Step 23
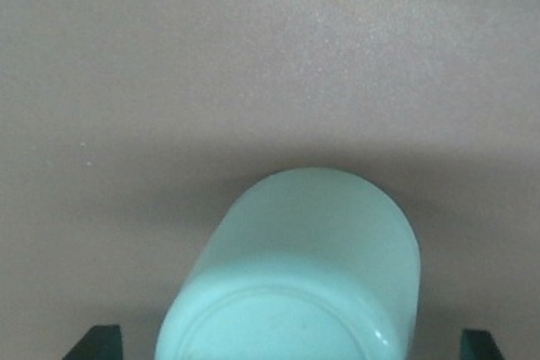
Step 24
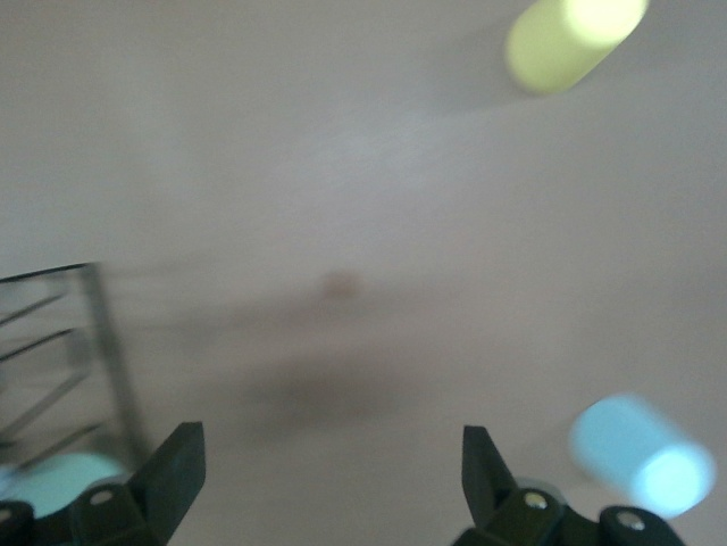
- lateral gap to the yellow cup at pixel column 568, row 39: right 15.4 centimeters
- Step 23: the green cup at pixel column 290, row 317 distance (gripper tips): 4.8 centimeters
